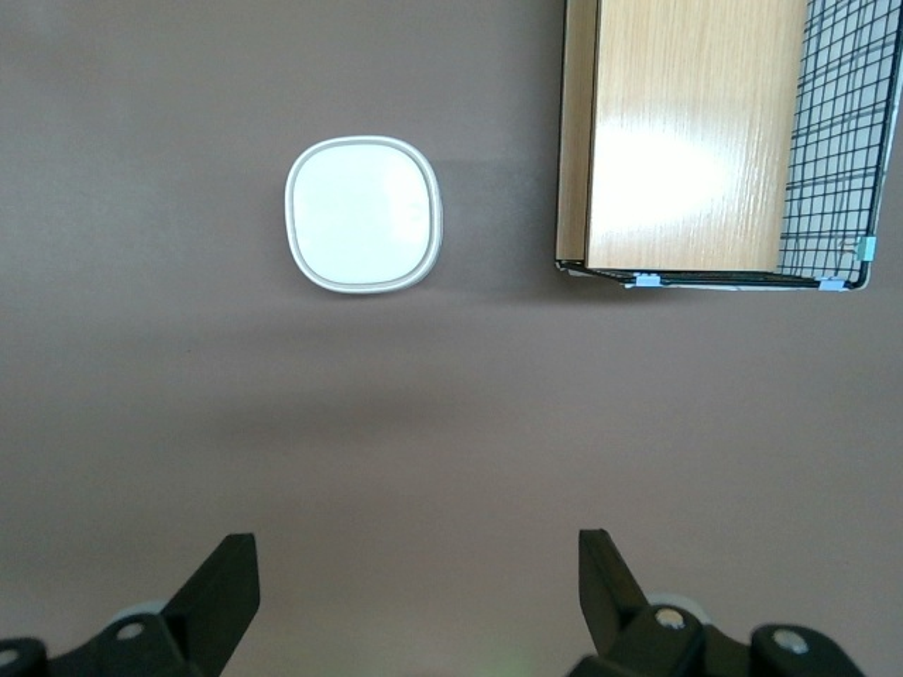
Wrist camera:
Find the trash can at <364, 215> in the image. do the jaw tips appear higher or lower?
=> lower
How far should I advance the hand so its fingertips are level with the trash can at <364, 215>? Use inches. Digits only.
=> 12.7
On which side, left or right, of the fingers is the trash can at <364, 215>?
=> left
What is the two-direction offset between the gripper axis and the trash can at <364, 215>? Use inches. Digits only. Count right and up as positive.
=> -2.8, 4.7
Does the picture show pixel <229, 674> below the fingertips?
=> yes
